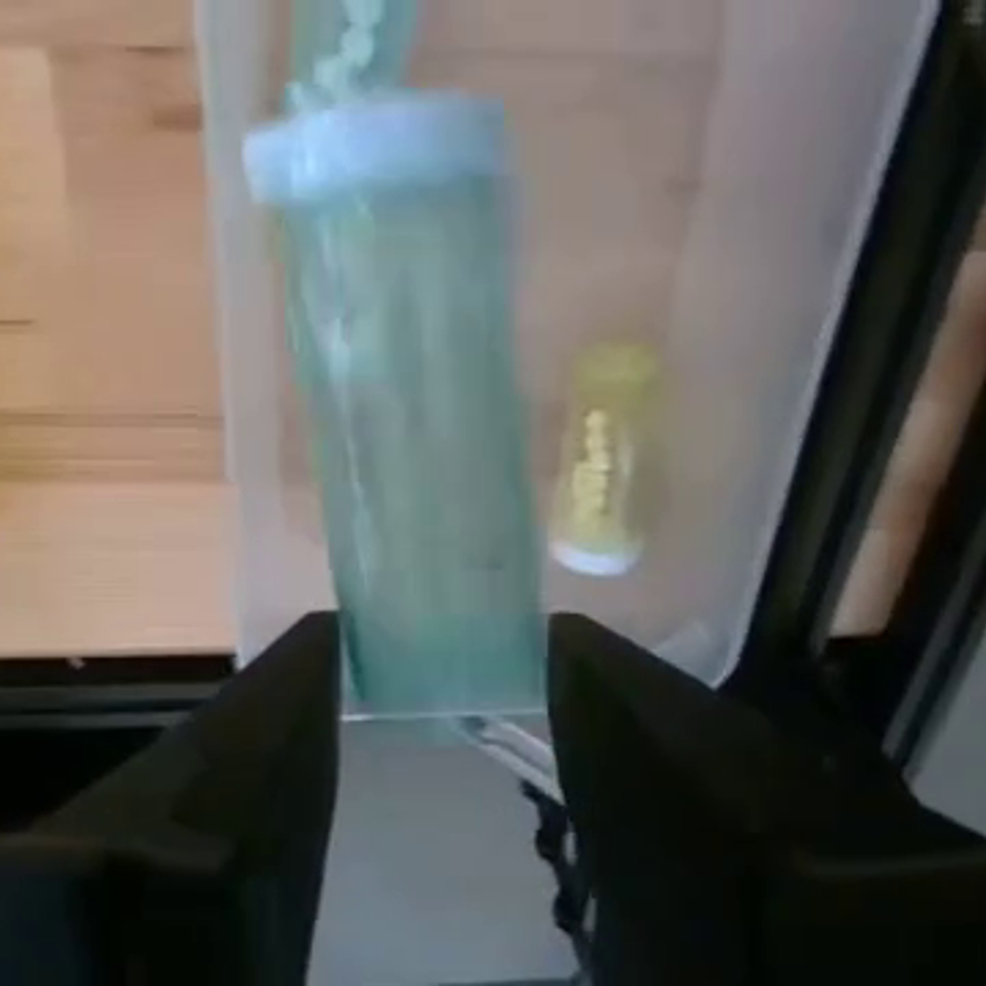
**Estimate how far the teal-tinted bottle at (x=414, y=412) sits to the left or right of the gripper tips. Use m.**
Left by 0.006 m

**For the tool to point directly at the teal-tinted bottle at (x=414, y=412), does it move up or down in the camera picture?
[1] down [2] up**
[2] up

